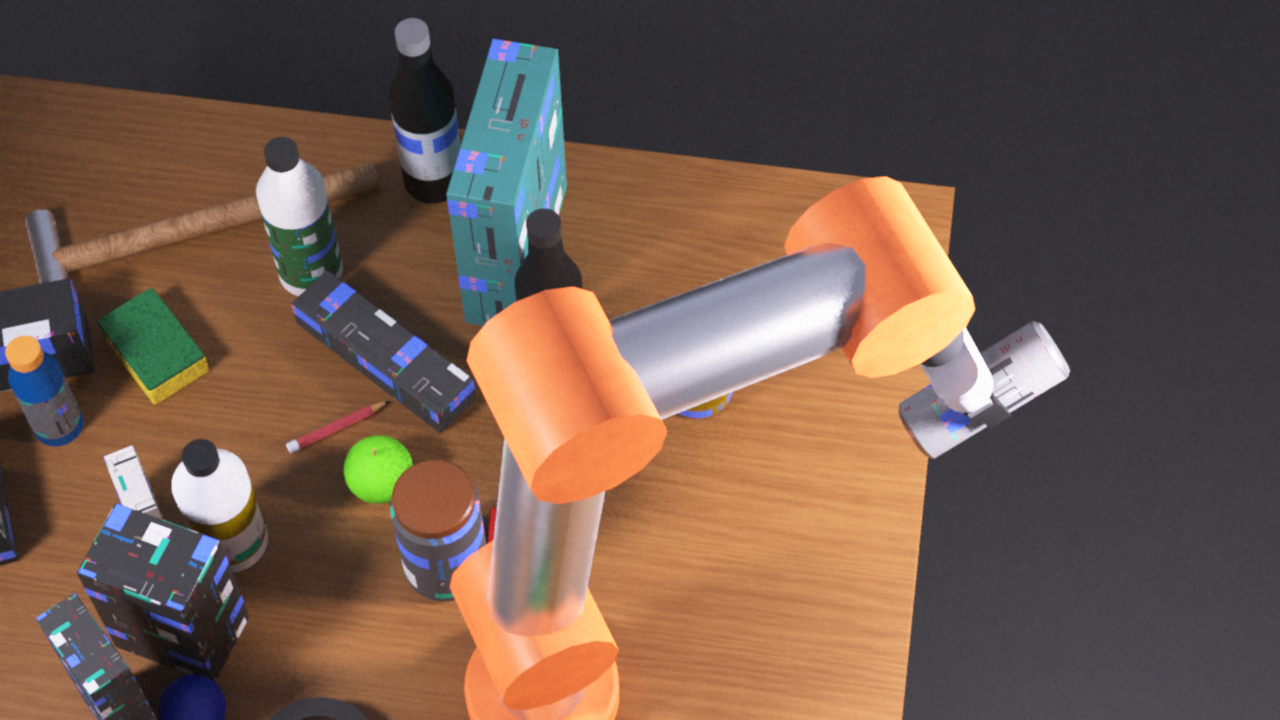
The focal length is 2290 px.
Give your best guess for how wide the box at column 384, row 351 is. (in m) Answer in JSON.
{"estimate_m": 0.06}
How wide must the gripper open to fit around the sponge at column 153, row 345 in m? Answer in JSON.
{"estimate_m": 0.06}
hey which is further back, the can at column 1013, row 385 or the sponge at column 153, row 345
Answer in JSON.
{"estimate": "sponge"}
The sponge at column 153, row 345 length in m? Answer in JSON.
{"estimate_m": 0.10}
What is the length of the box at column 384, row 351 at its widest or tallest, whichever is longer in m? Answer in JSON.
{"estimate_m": 0.19}
